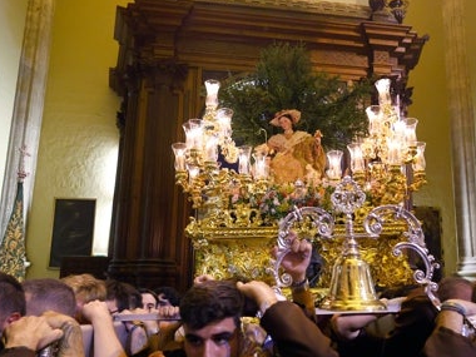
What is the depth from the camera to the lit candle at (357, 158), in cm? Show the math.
Edge pixels: (354, 142), (358, 173)
Actual size across the view ~ 30.9 cm
Size in pixels = sqrt((358 - 354)**2 + (173 - 142)**2) = 31 px
Focal length ~ 410 px
Distance = focal length * actual size / size in pixels = 410 * 30.9 / 31 = 408.7 cm
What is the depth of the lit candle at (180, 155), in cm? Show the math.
Edge pixels: (178, 142), (181, 172)
Actual size across the view ~ 28.0 cm
Size in pixels = sqrt((181 - 178)**2 + (172 - 142)**2) = 30 px
Distance = focal length * actual size / size in pixels = 410 * 28.0 / 30 = 382.7 cm
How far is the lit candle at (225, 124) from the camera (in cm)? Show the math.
Edge pixels: (224, 107), (223, 137)
Actual size across the view ~ 27.0 cm
Size in pixels = sqrt((224 - 223)**2 + (137 - 107)**2) = 30 px
Distance = focal length * actual size / size in pixels = 410 * 27.0 / 30 = 369.0 cm
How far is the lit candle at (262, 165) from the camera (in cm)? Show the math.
Edge pixels: (260, 154), (261, 179)
Actual size across the view ~ 24.5 cm
Size in pixels = sqrt((261 - 260)**2 + (179 - 154)**2) = 25 px
Distance = focal length * actual size / size in pixels = 410 * 24.5 / 25 = 401.8 cm
